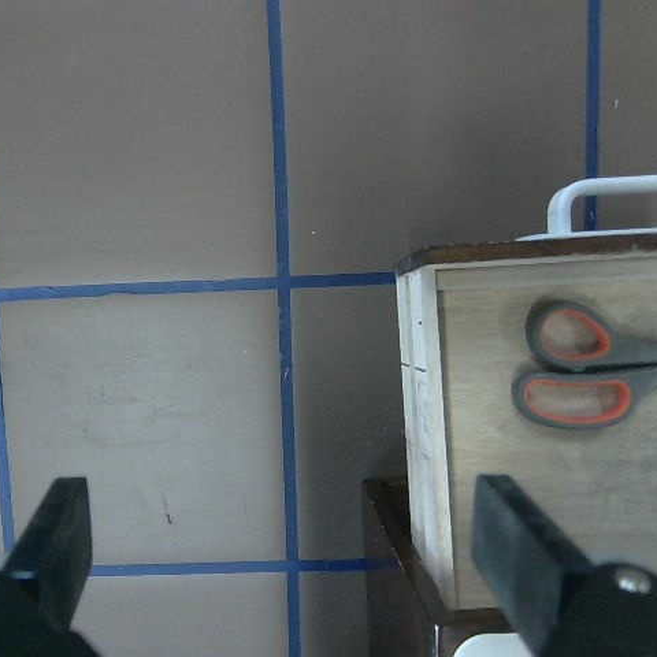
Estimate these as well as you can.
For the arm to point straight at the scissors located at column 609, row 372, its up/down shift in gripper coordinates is 1.4 in down.
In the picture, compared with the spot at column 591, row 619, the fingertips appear higher.
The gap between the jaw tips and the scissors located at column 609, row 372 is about 12.1 in.
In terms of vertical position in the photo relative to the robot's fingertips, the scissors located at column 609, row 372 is further up.
